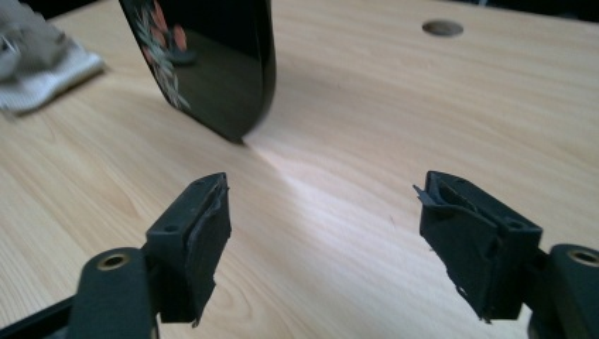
**How far off is the point at column 92, row 89 from whoever took this picture in m?**
roughly 0.346 m

**Please determine whether the point at column 466, row 254 is closer to the camera than the tray at pixel column 212, row 64. (Y/N)**
Y

**Taking the point at column 531, row 163 as the closer one, how much farther is the point at column 102, row 127 in m?**
roughly 0.071 m

**Quick one: depth of the point at column 270, row 84 in m?**
roughly 0.198 m

